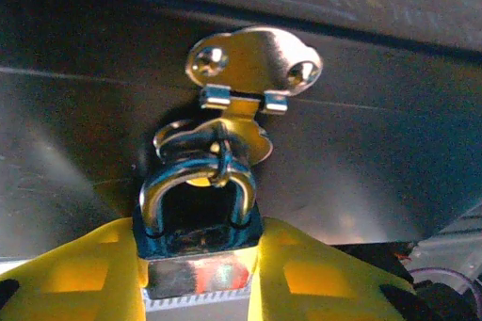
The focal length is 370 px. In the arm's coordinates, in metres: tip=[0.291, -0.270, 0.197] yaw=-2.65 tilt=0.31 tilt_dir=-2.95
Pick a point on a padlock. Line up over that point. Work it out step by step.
Padlock: at (191, 275)
Where the gripper would land: (196, 241)
Error right in the picture ≈ -0.003 m
Error up in the picture ≈ -0.002 m
Picture right, in the arm's axes = (cos(yaw), sin(yaw)) = (cos(-2.65), sin(-2.65)) = (-0.882, -0.472)
Picture up, in the arm's axes = (-sin(yaw), cos(yaw)) = (0.472, -0.882)
Move = error right · picture right + error up · picture up = -0.003 · (-0.882, -0.472) + (-0.002) · (0.472, -0.882) = (0.002, 0.003) m
Goal = tip + move = (0.291, -0.270) + (0.002, 0.003) = (0.293, -0.267) m
Length of the move = √(0.002² + 0.003²) = 0.004 m
Lined up already (within 0.02 m)? 0.004 < 0.02, so yes
